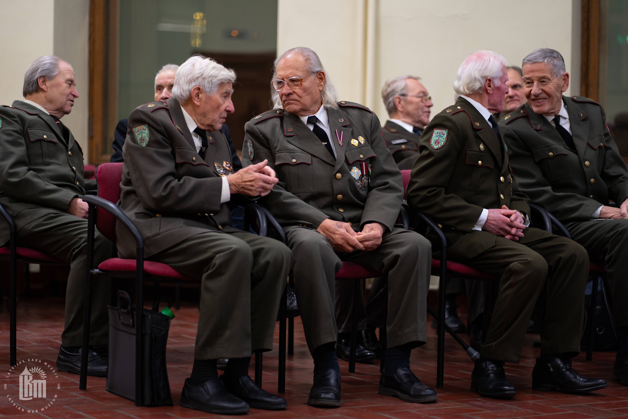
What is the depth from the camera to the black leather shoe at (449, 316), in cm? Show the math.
Edge pixels: (454, 297), (454, 332)
Actual span across the line of sight ≈ 23.1 cm
Span in pixels = 332 - 297 = 35 px
Focal length ≈ 1370 px
Distance from the camera = focal length * actual span / span in pixels = 1370 * 23.1 / 35 = 904.2 cm
